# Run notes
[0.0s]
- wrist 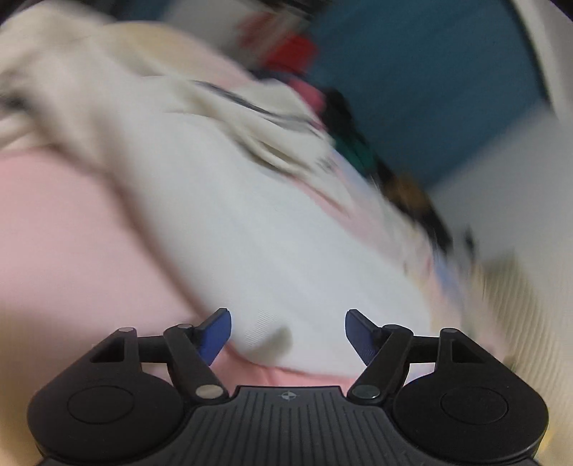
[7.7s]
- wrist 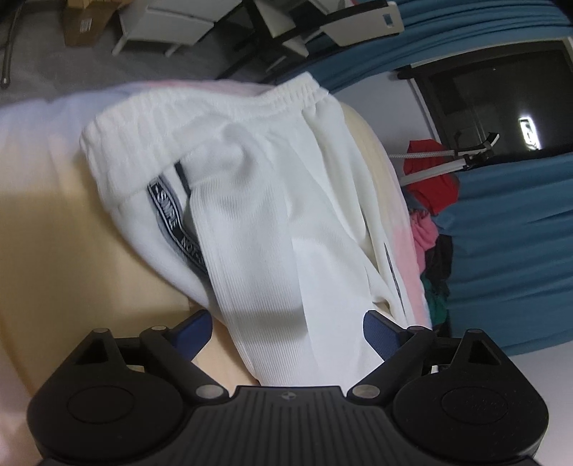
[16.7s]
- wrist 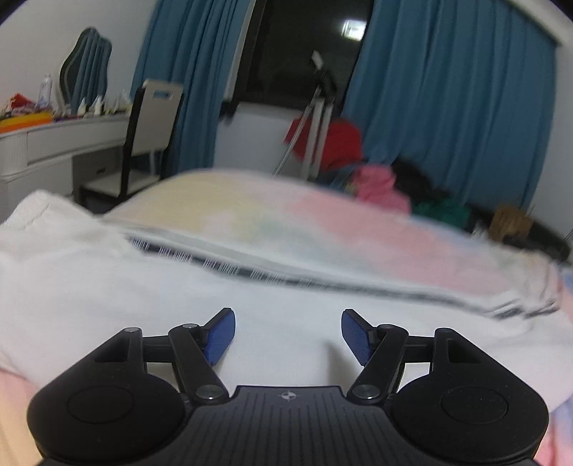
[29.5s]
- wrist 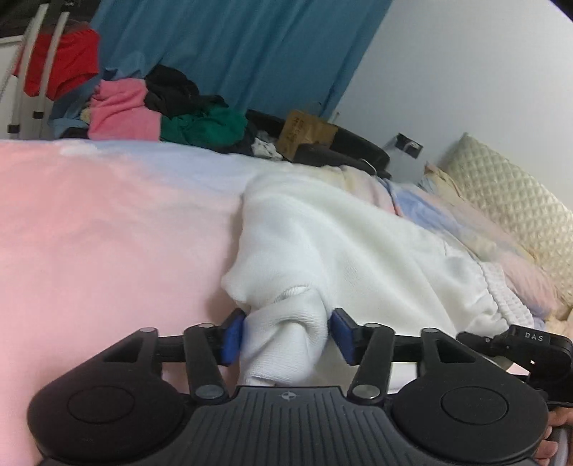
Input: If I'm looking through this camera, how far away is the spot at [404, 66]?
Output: 128 cm.
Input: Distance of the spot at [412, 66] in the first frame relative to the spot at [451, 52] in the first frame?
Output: About 34 cm.
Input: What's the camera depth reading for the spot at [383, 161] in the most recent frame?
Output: Looks like 142 cm.
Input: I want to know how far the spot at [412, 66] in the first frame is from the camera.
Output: 133 cm.
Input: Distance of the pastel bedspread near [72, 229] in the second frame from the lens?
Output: 11 cm.
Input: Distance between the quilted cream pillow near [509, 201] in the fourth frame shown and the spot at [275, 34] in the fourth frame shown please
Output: approx 149 cm
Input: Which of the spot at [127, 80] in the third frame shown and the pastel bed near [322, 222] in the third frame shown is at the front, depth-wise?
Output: The closer one is the pastel bed near [322, 222] in the third frame shown.
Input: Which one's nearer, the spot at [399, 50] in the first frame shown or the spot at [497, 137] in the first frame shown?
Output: Looks like the spot at [399, 50] in the first frame shown.
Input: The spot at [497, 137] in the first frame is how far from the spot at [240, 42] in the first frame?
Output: ~205 cm
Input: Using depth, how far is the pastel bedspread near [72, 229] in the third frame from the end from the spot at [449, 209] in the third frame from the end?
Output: Just about 188 cm.
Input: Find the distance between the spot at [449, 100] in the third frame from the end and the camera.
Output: Somewhere near 138 cm.
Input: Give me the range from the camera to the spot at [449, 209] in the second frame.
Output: 155 cm, roughly.
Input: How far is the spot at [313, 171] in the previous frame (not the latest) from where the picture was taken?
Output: I'd say 140 cm.
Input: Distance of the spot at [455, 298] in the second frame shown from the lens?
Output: The depth is 176 cm.
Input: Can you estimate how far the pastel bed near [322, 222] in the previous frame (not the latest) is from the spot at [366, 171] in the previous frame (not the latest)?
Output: That's roughly 105 cm.
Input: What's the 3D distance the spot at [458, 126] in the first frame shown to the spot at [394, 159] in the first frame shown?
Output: They're about 61 cm apart.
